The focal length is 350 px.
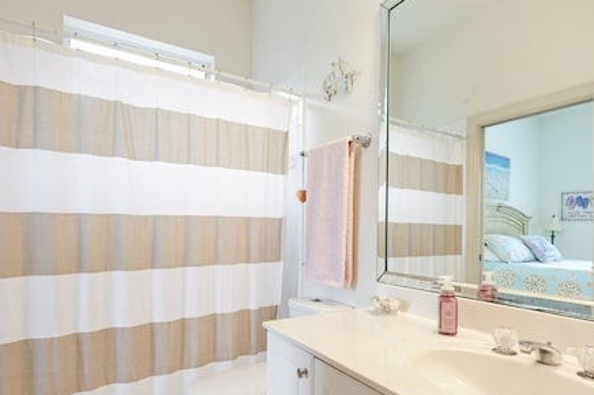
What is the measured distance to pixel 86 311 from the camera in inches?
57.7

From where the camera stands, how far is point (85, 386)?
4.73ft

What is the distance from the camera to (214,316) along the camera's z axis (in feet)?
5.62

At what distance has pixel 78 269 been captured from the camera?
1.47m

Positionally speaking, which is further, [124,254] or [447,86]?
[124,254]

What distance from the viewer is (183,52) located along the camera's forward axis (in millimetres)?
2521

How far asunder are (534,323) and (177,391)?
1528mm

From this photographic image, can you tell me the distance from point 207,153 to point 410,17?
1.05m

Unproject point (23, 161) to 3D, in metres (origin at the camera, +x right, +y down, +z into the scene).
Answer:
(-1.01, -0.12, 1.41)

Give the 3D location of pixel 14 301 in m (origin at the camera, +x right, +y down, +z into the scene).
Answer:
(-1.04, 0.39, 1.35)

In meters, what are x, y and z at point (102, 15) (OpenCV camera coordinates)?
(-1.12, -1.05, 2.27)

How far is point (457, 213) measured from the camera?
1158 mm

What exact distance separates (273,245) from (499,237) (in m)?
1.14

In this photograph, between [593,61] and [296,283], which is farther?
[296,283]

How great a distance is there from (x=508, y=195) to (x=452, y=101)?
1.30 ft

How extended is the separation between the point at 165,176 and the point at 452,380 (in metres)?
1.40

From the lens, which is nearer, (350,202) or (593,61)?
(593,61)

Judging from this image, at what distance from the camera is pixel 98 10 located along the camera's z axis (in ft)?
7.43

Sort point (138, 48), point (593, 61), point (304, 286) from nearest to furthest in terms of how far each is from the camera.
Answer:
1. point (593, 61)
2. point (304, 286)
3. point (138, 48)

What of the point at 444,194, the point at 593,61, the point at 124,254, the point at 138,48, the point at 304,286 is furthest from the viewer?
the point at 138,48

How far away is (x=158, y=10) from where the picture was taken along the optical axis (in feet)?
7.99

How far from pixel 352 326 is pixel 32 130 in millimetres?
1391

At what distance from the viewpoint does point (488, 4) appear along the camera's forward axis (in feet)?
3.65
